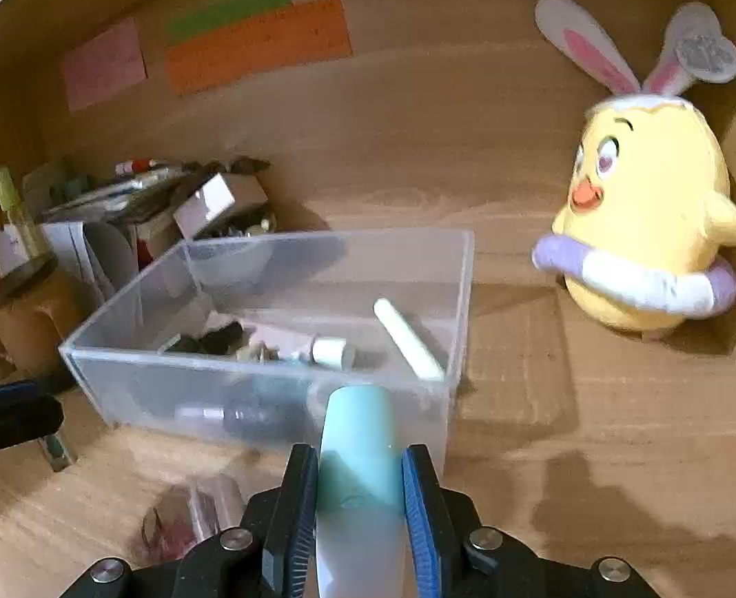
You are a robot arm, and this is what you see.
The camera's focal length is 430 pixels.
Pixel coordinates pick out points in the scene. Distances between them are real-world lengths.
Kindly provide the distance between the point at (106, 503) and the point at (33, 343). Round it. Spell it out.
eighteen centimetres
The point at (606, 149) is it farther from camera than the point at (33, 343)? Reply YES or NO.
NO
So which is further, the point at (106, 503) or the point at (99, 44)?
the point at (99, 44)
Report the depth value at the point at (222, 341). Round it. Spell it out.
thirty centimetres
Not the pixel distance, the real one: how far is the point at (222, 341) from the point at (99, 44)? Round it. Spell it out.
forty-three centimetres
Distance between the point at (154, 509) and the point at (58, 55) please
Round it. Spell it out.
fifty-seven centimetres
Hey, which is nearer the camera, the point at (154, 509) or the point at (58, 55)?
the point at (154, 509)
